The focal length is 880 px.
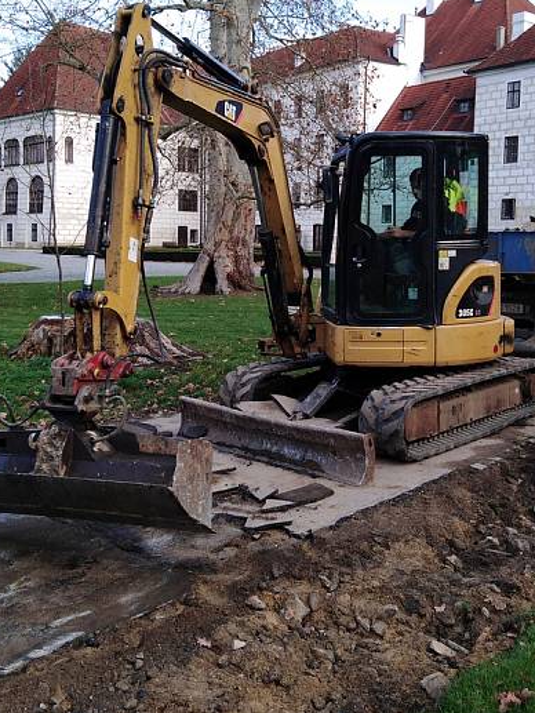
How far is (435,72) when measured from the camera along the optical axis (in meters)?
49.6

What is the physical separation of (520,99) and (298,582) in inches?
1550

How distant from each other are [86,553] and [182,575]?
698mm

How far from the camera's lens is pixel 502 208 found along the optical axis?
1630 inches

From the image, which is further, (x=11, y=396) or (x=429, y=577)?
(x=11, y=396)

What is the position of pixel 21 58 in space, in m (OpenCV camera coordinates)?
(-4.94, -5.98, 17.58)

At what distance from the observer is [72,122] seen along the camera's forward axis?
67.9 feet

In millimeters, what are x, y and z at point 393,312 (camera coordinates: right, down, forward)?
(1059, -372, 7390)

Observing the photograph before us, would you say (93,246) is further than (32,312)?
No

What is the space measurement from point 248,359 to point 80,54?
1195 centimetres

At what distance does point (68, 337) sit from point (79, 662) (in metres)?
2.16

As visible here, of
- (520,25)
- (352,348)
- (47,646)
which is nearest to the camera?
(47,646)

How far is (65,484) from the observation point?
4.82 meters

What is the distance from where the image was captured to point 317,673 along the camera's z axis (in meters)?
4.04

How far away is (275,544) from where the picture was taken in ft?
17.7

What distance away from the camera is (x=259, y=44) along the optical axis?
20.5 meters

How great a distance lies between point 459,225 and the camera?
24.5 ft

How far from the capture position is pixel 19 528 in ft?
19.0

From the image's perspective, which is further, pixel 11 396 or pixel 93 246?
pixel 11 396

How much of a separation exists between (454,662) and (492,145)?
39882 mm

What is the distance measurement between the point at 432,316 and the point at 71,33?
14.0m

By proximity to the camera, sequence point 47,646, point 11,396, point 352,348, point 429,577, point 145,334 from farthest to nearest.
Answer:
point 145,334 → point 11,396 → point 352,348 → point 429,577 → point 47,646

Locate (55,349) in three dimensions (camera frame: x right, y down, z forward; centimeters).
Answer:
(-282, -10, 1189)
